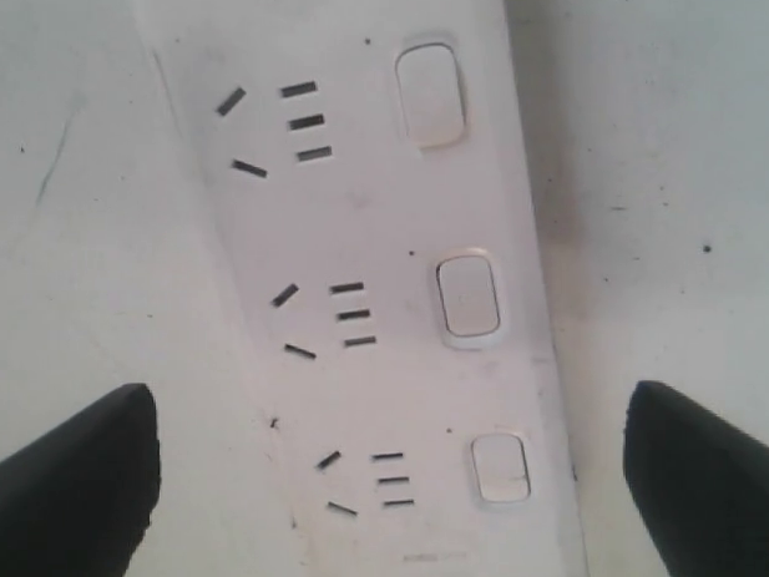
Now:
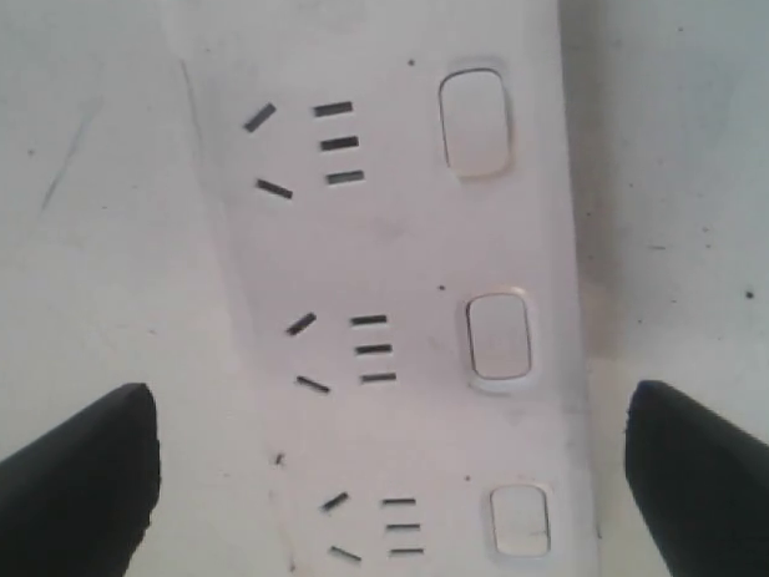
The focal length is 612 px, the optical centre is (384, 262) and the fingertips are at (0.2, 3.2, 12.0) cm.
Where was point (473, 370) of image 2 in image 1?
[446, 329]
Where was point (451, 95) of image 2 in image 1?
[406, 69]
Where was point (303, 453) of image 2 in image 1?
[296, 416]
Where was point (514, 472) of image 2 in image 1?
[491, 422]
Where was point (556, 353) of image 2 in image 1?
[521, 308]
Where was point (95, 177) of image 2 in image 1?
[84, 170]
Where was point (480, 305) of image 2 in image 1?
[449, 268]
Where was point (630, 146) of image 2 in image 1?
[585, 112]
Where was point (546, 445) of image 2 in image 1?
[519, 395]
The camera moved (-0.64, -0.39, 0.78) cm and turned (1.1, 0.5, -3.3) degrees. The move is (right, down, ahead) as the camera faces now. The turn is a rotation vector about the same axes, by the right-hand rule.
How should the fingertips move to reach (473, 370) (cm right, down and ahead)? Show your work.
In image 1: (446, 329)
Lens distortion: small
Without the rotation = (446, 329) rotated by (-1.1, -0.5, 3.3) degrees = (436, 344)
Shift in x = 436 − 473 = -37 px
Pixels from centre = 436 − 384 = 52 px
Depth = (focal length × move right − pixels from centre × move ahead) ÷ shift = (612 × (-0.64) − 52 × 0.78) ÷ (-37) = (-391.68 − 40.56) ÷ (-37) = -432.24 ÷ (-37) = 11.7 cm
Right of the camera = (x − centre x) × depth ÷ focal length = (473 − 384) × 11.7 ÷ 612 = 1.7 cm
Down from the camera = (y − centre y) × depth ÷ focal length = (370 − 262) × 11.7 ÷ 612 = 2.1 cm
Offset = (right, down, depth) − fingertips = (1.7, 2.1, 11.7) − (0.2, 3.2, 12.0) = (1.5, -1.1, -0.3) cm
Between the fingers? maybe
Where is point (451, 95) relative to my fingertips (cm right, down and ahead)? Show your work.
In image 1: (406, 69)
Lens distortion: small
Without the rotation = (406, 69) rotated by (-1.1, -0.5, 3.3) degrees = (411, 83)
Shift in x = 411 − 451 = -40 px
Pixels from centre = 411 − 384 = 27 px
Depth = (focal length × move right − pixels from centre × move ahead) ÷ shift = (612 × (-0.64) − 27 × 0.78) ÷ (-40) = (-391.68 − 21.06) ÷ (-40) = -412.74 ÷ (-40) = 10.3 cm
Right of the camera = (x − centre x) × depth ÷ focal length = (451 − 384) × 10.3 ÷ 612 = 1.1 cm
Down from the camera = (y − centre y) × depth ÷ focal length = (95 − 262) × 10.3 ÷ 612 = -2.8 cm
Offset = (right, down, depth) − fingertips = (1.1, -2.8, 10.3) − (0.2, 3.2, 12.0) = (0.9, -6.0, -1.7) cm
Between the fingers? no
